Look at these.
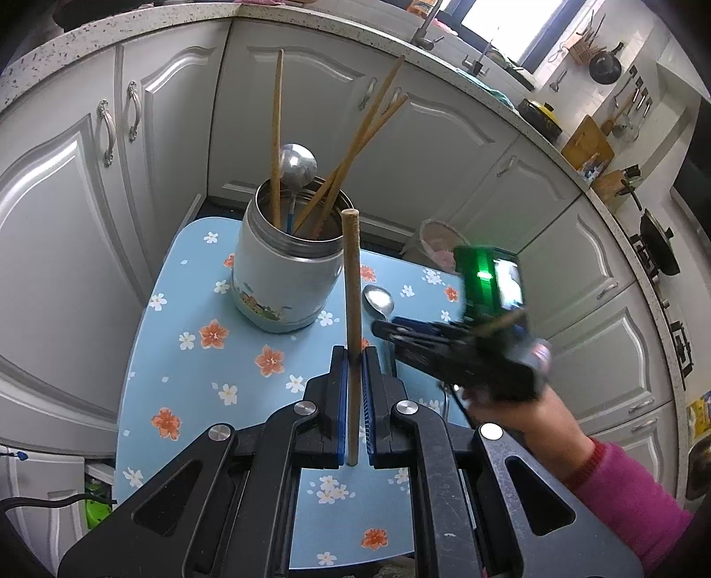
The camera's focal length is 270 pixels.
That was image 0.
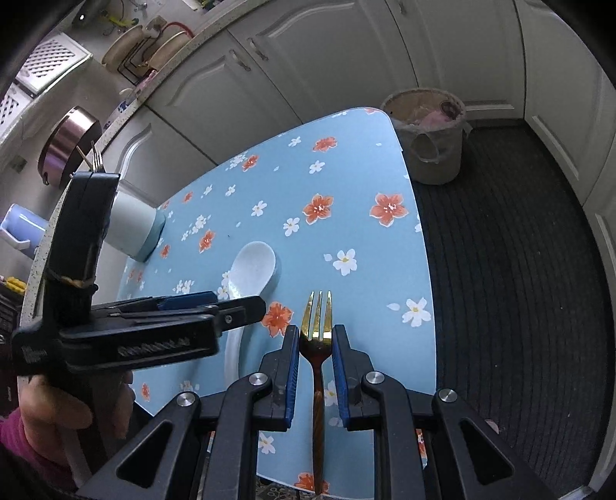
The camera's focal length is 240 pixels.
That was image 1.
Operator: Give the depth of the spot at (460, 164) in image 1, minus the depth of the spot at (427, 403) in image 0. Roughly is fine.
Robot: 35 centimeters
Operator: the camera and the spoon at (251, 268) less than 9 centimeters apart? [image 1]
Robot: no
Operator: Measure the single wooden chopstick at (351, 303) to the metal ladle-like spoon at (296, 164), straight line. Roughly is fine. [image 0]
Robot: 15 centimeters
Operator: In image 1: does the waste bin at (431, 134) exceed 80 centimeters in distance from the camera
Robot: no
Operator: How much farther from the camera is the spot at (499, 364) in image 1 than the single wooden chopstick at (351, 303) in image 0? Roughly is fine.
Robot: 30 centimeters
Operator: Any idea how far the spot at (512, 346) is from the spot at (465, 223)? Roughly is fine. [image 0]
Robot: 99 centimeters
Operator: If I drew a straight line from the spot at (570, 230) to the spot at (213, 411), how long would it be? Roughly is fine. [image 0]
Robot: 131 centimeters
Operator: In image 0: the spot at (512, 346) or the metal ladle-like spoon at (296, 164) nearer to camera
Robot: the spot at (512, 346)
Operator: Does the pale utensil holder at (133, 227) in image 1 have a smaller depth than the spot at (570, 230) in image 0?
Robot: yes
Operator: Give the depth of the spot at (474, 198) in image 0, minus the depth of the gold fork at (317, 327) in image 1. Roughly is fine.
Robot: 80 centimeters
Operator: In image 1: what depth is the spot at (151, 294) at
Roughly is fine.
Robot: 31 centimeters
